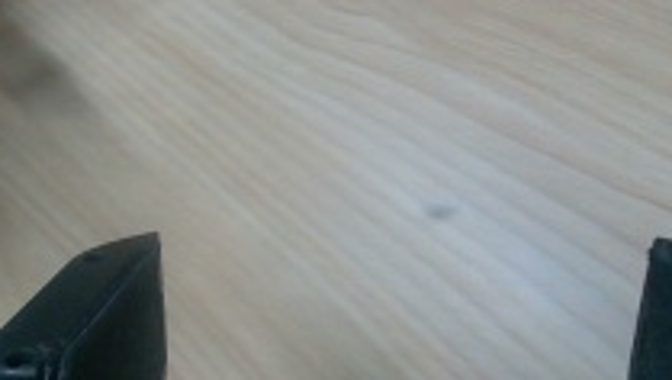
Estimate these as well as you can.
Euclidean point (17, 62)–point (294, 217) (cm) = 14
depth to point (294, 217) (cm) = 20
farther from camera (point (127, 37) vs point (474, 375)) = point (127, 37)
